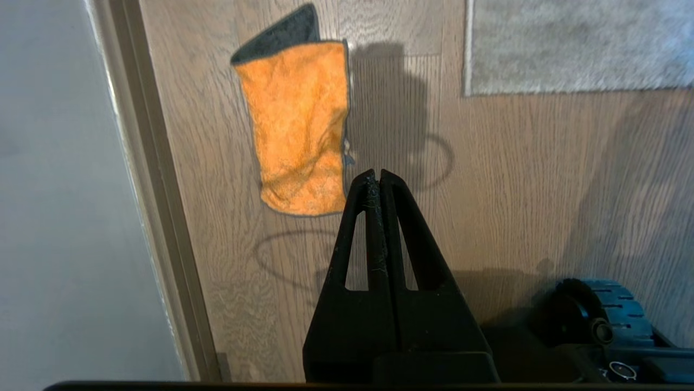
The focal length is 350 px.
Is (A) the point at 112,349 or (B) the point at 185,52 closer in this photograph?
(A) the point at 112,349

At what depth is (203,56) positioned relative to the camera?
1.467 ft

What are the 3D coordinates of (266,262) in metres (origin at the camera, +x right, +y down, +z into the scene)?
(-0.125, 0.093, 0.550)

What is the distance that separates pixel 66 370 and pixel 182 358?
0.668ft

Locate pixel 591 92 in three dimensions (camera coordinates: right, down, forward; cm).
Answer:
(31.7, -14.1, 45.5)

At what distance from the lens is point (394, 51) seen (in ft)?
1.45

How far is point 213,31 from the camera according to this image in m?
0.44

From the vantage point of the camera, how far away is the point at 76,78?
0.35 metres

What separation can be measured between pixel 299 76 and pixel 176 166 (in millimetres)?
217

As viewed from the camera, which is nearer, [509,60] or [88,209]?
[88,209]

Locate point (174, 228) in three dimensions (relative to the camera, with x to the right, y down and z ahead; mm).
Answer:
(-241, 37, 495)

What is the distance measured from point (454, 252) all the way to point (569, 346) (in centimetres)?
19.3

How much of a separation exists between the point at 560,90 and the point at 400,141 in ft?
0.69

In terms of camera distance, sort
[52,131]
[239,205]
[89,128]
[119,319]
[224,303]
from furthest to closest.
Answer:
[224,303]
[239,205]
[119,319]
[89,128]
[52,131]

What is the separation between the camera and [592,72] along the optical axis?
1.429 feet

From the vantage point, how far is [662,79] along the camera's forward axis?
437mm

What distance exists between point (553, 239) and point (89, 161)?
23.90 inches

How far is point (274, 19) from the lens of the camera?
432 millimetres

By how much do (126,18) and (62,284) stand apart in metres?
0.30

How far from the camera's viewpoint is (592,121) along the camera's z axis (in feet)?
1.53

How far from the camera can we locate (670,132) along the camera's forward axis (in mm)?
468

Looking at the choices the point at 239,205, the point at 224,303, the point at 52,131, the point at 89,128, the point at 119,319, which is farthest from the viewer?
the point at 224,303

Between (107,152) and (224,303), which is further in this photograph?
(224,303)
